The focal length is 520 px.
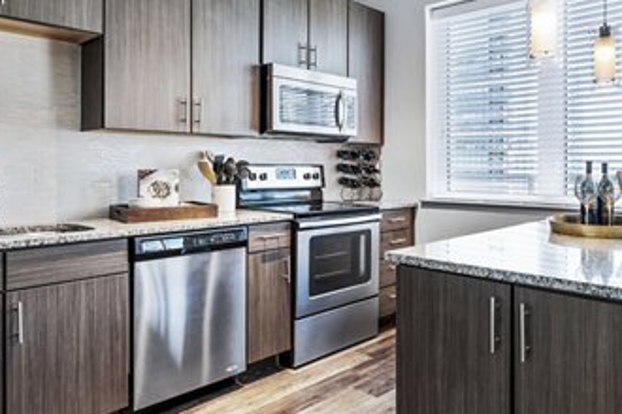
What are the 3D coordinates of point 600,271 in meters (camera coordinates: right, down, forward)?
(0.84, 0.19, 1.47)

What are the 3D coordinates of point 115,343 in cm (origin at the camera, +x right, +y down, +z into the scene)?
(-86, 59, 252)

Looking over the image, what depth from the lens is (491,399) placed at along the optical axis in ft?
5.23

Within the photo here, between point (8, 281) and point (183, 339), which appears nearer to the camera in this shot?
point (8, 281)

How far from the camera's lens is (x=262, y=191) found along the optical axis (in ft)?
12.0

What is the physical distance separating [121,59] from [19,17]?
0.48 meters

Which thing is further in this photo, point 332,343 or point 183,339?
point 332,343

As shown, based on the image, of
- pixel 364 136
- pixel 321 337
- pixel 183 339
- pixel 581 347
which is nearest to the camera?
pixel 581 347

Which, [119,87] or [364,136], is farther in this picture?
[364,136]

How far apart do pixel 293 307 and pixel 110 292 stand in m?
1.08

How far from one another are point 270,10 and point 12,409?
8.14 feet

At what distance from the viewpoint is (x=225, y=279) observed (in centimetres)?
288

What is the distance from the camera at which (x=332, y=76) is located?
367 cm

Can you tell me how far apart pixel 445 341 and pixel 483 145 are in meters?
2.32

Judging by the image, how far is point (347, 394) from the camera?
2.86 metres

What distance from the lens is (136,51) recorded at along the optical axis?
9.15 ft

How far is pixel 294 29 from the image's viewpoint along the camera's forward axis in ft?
11.4

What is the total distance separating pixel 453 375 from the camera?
5.53ft

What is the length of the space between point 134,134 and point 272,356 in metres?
1.52

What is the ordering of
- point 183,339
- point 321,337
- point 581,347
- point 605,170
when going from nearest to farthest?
point 581,347 → point 605,170 → point 183,339 → point 321,337

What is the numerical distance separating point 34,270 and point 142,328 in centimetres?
56

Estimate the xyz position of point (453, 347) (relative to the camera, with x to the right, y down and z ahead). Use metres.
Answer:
(0.46, 0.44, 1.67)

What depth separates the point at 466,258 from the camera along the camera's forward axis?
1660mm
